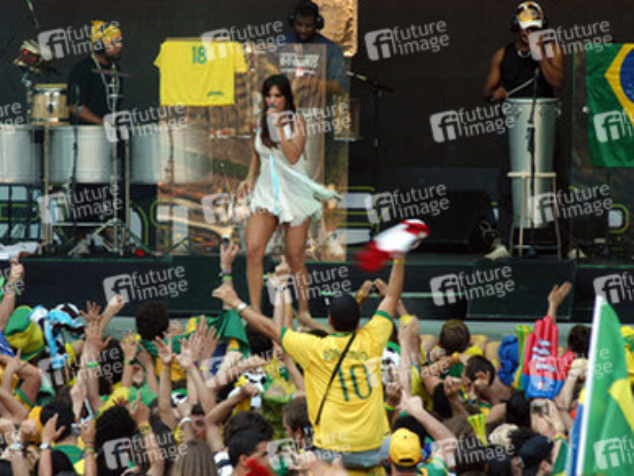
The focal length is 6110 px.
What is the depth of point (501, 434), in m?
35.230
